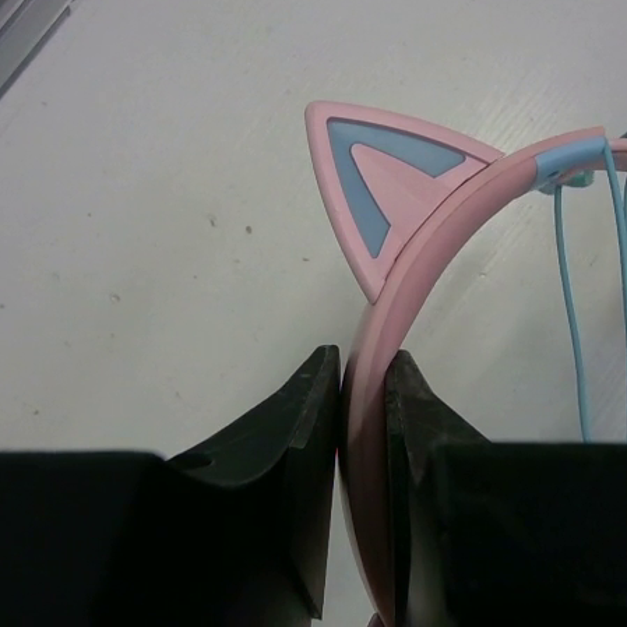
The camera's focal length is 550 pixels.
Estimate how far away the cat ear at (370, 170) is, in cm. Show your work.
Real span ≈ 3.9 cm
Edges: (306, 114), (425, 218)
Apparent span = √((425 − 306)² + (218 − 114)²) = 158 px
Distance = focal length × real span ÷ apparent span = 550 × 3.9 ÷ 158 = 13.6 cm
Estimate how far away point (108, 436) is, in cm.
38.3
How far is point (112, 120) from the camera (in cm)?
39.9
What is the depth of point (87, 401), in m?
0.384
